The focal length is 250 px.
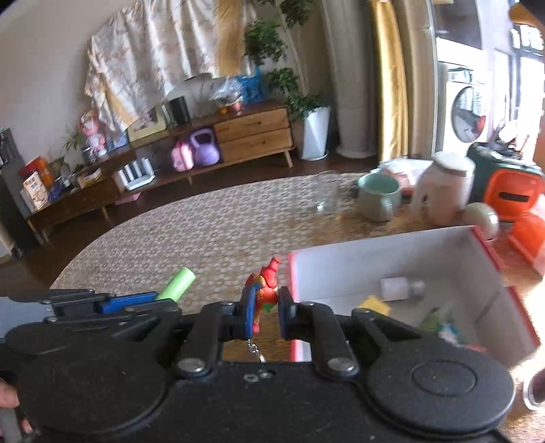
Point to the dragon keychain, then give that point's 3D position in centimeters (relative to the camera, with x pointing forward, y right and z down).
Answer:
[266,290], at (13.8, -0.1, 3.2)

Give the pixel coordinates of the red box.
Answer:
[491,251]

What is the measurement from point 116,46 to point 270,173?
5.057 ft

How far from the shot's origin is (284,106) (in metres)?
1.539

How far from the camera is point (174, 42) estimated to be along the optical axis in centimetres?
129.0

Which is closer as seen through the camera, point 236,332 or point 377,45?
point 236,332

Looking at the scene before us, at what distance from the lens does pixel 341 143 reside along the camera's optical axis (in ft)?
5.917

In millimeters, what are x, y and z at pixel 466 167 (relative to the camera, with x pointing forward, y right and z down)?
(344, 358, -117)

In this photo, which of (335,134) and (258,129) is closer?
(258,129)

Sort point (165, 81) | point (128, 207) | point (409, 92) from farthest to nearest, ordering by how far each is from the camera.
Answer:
point (128, 207) > point (165, 81) > point (409, 92)

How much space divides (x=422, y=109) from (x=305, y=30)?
37.26 inches

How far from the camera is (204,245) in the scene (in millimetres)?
527

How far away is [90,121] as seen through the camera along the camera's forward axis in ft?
4.842

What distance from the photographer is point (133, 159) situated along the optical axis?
1.678 metres

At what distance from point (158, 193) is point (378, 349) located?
6.776ft

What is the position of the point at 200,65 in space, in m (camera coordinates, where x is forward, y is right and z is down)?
(1.395, -0.454, -1.118)

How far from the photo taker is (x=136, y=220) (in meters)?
0.680

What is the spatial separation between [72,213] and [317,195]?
6.784 feet

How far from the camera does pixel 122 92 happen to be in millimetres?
1429
